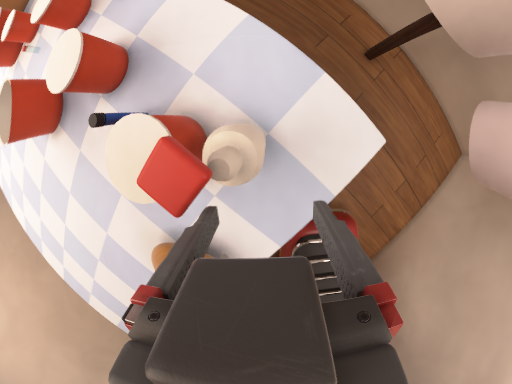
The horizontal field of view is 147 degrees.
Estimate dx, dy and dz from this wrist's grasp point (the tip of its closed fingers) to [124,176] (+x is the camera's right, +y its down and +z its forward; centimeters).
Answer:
(-19.1, -3.9, 6.8)

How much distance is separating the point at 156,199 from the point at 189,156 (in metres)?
0.044

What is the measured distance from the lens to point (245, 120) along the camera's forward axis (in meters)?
0.345

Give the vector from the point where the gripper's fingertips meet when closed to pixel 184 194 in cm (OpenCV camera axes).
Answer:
(-5.9, -1.6, -3.0)

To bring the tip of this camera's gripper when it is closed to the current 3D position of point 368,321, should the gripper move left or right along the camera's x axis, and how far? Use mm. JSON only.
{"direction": "right", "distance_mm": 26}

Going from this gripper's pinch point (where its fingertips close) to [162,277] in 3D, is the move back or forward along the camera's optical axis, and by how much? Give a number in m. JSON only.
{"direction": "back", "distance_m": 0.084}

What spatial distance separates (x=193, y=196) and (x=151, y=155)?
0.044 meters

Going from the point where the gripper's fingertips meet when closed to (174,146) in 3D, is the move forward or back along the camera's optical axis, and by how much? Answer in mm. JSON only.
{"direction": "back", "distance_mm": 39}

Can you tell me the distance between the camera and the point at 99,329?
1.071 m

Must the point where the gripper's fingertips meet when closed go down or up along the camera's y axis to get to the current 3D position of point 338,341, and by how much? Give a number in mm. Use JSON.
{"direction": "down", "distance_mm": 24}

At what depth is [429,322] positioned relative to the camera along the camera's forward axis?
23.51 inches

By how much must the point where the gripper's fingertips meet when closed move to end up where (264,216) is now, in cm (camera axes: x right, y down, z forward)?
(1.0, 3.3, 24.0)

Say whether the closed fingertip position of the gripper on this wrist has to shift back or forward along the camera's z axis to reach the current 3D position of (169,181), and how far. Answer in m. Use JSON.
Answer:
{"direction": "back", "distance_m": 0.033}

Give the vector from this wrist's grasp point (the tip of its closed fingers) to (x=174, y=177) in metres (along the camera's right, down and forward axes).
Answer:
(-0.066, -0.028, -0.034)

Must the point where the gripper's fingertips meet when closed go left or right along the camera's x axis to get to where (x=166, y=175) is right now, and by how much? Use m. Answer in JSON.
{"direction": "left", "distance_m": 0.072}

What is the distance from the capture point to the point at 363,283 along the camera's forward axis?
2.77 inches

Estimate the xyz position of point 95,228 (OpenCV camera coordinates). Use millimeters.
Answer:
(-485, 110, 460)

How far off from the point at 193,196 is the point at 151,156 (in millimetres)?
43

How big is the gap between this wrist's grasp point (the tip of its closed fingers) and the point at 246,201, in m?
0.232

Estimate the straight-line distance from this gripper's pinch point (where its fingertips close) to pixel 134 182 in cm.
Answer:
19.0
